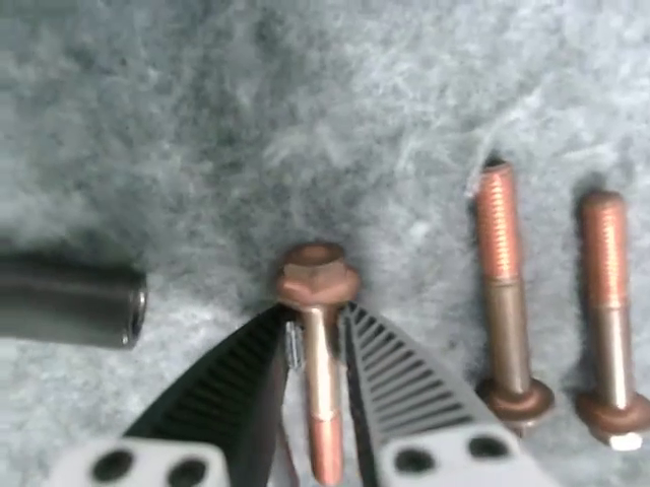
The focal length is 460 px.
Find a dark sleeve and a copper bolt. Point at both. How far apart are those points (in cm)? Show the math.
Dark sleeve: at (71, 300), depth ≈ 10.9 cm
Copper bolt: at (320, 355), depth ≈ 11.8 cm
Offset across the image ≈ 6.1 cm
Depth offset = 11.8 − 10.9 = 0.9 cm
Total distance = √(offset across the image² + depth offset²) = √(6.1² + 0.9²) = 6.2 cm
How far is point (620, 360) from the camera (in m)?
0.128
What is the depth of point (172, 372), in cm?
12.7
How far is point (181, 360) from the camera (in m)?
0.127
